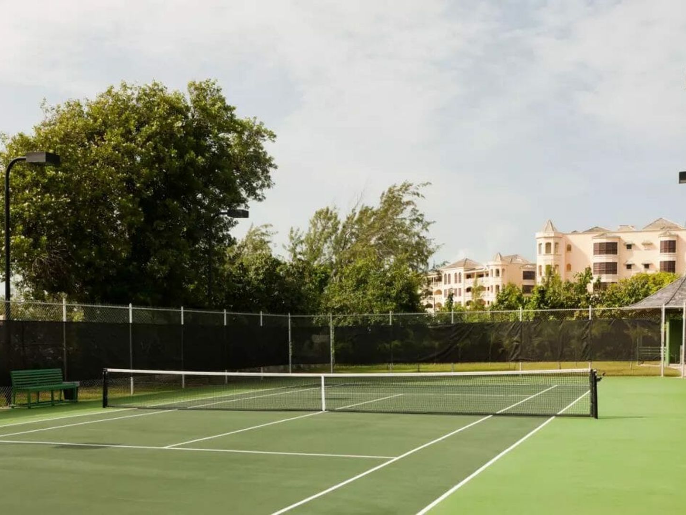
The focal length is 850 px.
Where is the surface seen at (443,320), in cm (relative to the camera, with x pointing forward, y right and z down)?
(3201, 378, 237)

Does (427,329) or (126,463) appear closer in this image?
(126,463)

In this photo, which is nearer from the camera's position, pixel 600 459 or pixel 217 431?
pixel 600 459

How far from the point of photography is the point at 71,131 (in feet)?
83.9

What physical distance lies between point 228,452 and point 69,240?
51.7 feet

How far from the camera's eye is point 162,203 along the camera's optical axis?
27.6m

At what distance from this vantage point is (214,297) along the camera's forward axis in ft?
101

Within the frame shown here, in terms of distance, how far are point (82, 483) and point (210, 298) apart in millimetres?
17753

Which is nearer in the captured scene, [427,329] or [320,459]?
[320,459]

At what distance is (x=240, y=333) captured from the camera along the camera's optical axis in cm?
2627

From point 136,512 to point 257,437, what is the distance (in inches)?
204

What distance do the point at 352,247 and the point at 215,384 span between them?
1349 inches

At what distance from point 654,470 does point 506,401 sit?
8.84 meters

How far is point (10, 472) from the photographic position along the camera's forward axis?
9.48 meters

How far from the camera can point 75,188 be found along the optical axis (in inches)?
969

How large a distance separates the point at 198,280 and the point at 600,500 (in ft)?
74.7

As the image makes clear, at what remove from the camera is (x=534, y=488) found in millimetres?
8253

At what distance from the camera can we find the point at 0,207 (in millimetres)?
23633

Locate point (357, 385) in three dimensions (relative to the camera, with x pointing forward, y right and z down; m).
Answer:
(24.42, 0.41, 3.66)

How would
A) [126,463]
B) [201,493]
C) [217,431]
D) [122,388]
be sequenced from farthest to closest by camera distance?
[122,388] > [217,431] > [126,463] > [201,493]

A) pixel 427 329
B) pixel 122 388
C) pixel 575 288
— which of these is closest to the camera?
pixel 122 388

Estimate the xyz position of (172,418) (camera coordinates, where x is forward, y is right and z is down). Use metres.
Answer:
(15.31, -3.06, 2.89)

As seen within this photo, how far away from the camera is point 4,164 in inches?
990
